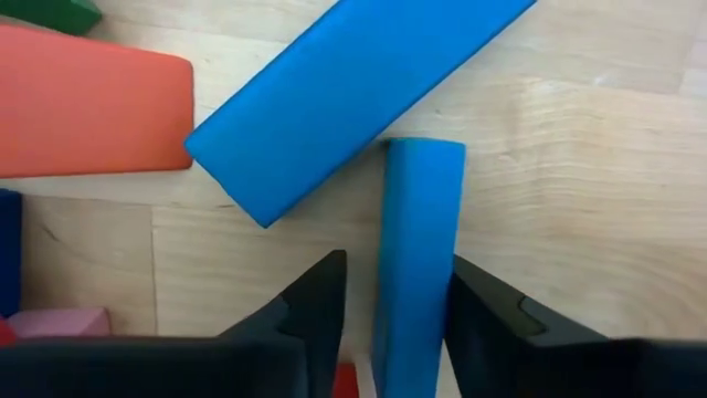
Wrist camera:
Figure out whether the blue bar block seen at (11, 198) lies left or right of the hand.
left
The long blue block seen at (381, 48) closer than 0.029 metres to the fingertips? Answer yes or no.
no
